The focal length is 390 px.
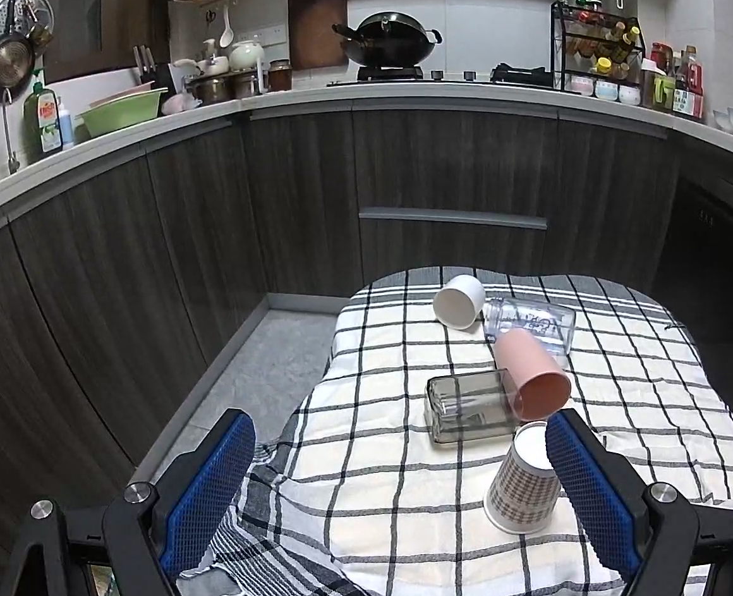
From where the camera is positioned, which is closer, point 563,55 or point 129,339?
point 129,339

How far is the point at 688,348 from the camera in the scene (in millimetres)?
468

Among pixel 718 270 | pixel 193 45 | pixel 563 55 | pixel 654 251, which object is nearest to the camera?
pixel 718 270

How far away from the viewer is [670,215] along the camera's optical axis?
0.91 meters

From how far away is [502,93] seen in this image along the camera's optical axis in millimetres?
912

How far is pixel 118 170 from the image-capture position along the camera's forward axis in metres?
0.71

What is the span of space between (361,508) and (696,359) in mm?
548

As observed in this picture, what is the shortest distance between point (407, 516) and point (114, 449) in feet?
2.55

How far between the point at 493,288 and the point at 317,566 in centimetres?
55.8

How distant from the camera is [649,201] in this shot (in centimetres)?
93.5

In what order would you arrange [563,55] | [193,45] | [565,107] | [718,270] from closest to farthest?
1. [718,270]
2. [565,107]
3. [563,55]
4. [193,45]

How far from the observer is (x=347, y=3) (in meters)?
1.34

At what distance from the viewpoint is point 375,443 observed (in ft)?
1.32

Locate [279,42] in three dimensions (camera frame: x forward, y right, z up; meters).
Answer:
(1.472, -0.423, 1.168)

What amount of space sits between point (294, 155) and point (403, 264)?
51.2 cm

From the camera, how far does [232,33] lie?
1417mm

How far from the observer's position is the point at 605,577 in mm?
228

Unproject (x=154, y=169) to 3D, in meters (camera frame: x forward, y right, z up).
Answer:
(0.829, -0.534, 0.320)

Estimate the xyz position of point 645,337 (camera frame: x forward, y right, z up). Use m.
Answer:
(0.507, 0.447, -0.063)

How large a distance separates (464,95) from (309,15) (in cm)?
98.1

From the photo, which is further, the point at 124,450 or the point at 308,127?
the point at 308,127

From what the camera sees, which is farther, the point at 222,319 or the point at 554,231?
the point at 222,319

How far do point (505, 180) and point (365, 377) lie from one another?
830 mm
